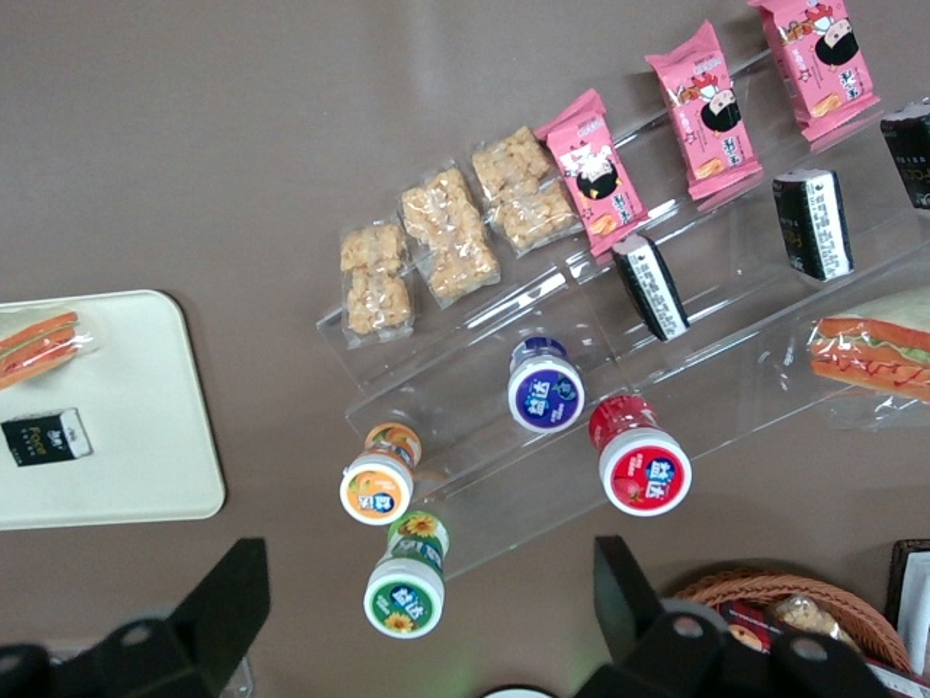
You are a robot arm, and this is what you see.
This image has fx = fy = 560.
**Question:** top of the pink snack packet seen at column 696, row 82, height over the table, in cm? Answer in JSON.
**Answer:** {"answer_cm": 6.9}

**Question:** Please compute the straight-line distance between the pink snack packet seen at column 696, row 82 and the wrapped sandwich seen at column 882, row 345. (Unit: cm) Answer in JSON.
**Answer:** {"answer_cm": 23.9}

